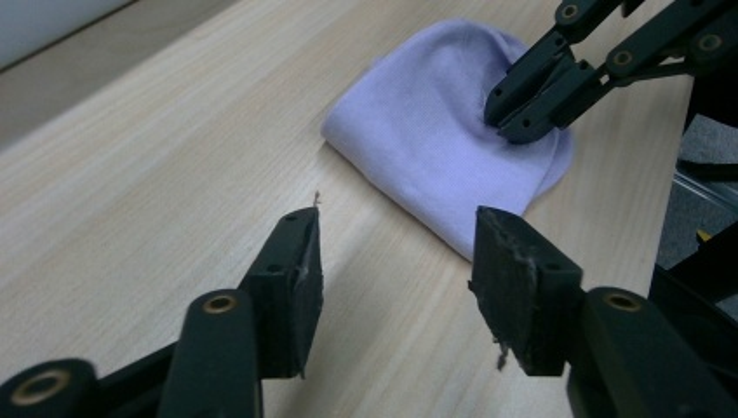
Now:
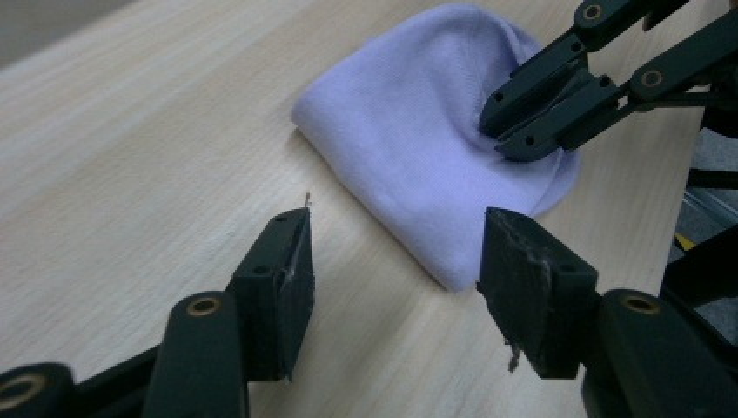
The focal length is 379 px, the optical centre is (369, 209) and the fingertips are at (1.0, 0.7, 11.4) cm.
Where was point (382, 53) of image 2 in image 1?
[392, 68]
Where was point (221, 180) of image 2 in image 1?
[238, 201]
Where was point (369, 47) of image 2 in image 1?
[382, 65]
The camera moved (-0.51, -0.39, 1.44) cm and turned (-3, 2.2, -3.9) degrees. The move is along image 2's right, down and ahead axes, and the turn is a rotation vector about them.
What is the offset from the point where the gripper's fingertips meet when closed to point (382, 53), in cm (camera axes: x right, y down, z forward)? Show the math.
In image 1: (392, 68)
Lens distortion: small
With the camera's turn undone = (392, 68) rotated by (3, -2.2, 3.9) degrees = (388, 47)
Disparity in x = 388 - 382 = 6 px, too small to triangulate
Depth by eye: about 12.9 cm
Right of the camera = (x - centre x) * depth / focal length = (382 - 369) * 12.9 / 379 = 0.4 cm
Down from the camera = (y - centre y) * depth / focal length = (53 - 209) * 12.9 / 379 = -5.3 cm
From the fingertips = (right, down, depth) - fingertips = (0.4, -5.3, 12.9) - (1.0, 0.7, 11.4) = (-0.6, -6.0, 1.5) cm
Between the fingers? no
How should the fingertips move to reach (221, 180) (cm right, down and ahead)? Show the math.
In image 1: (238, 201)
Lens distortion: small
With the camera's turn undone = (238, 201) rotated by (3, -2.2, 3.9) degrees = (223, 171)
Disparity in y = 171 - 180 = -9 px, too small to triangulate
Depth by eye: about 12.5 cm
Right of the camera = (x - centre x) * depth / focal length = (221 - 369) * 12.5 / 379 = -4.9 cm
Down from the camera = (y - centre y) * depth / focal length = (180 - 209) * 12.5 / 379 = -1.0 cm
From the fingertips = (right, down, depth) - fingertips = (-4.9, -1.0, 12.5) - (1.0, 0.7, 11.4) = (-5.9, -1.7, 1.1) cm
Between the fingers? no
